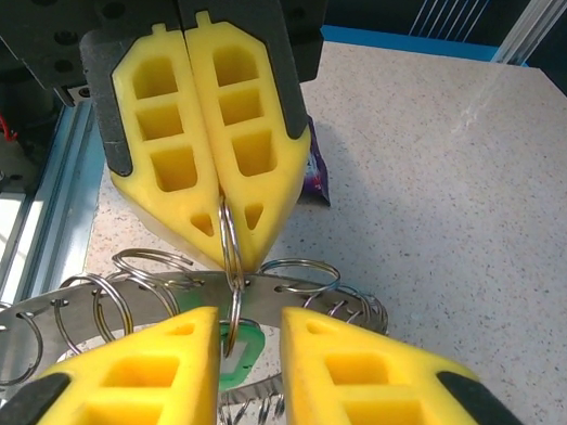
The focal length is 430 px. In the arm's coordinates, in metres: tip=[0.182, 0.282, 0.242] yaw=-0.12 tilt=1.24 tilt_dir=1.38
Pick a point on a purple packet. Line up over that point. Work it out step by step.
Purple packet: pixel (316, 183)
Spot straight below the gripper: below the image
Error right in the image ≈ 0.110 m
Error up in the image ≈ 0.250 m
Image right, in the arm's axes = (cos(yaw), sin(yaw)) = (cos(-0.12), sin(-0.12)) = (0.993, -0.120)
Image up, in the arm's axes = (-sin(yaw), cos(yaw)) = (0.120, 0.993)
Move = error right * image right + error up * image up = 0.110 * (0.993, -0.120) + 0.250 * (0.120, 0.993) = (0.139, 0.235) m
New position = tip + move = (0.182, 0.282) + (0.139, 0.235) = (0.321, 0.517) m
Length of the move = sqrt(0.139^2 + 0.235^2) = 0.273 m
Lined up already (within 0.02 m)? 0.273 >= 0.02, so no
